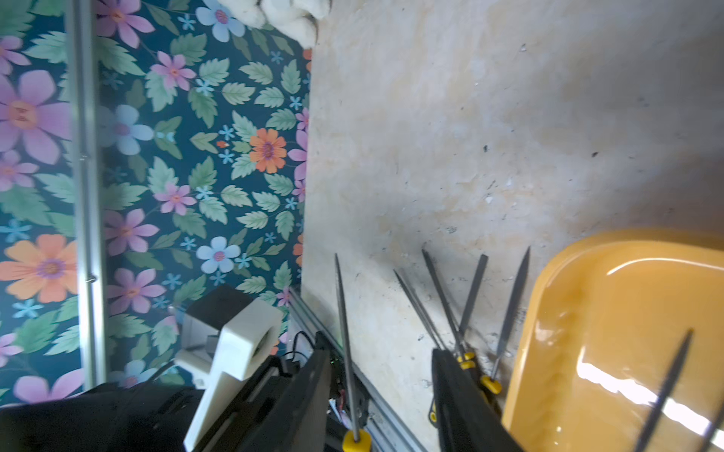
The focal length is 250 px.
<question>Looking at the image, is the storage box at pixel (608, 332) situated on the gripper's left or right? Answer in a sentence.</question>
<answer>From the hand's current position, the storage box at pixel (608, 332) is to the right.</answer>
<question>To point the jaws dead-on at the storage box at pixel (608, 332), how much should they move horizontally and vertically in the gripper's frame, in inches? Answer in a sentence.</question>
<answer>In gripper coordinates, pointing the fingers straight at the storage box at pixel (608, 332) calls for a shift of 6.3 inches right and 2.1 inches down.</answer>
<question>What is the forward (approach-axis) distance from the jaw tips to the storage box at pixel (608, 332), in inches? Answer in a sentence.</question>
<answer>Moving straight along its axis, the tool tip reaches the level of the storage box at pixel (608, 332) after 2.4 inches.</answer>
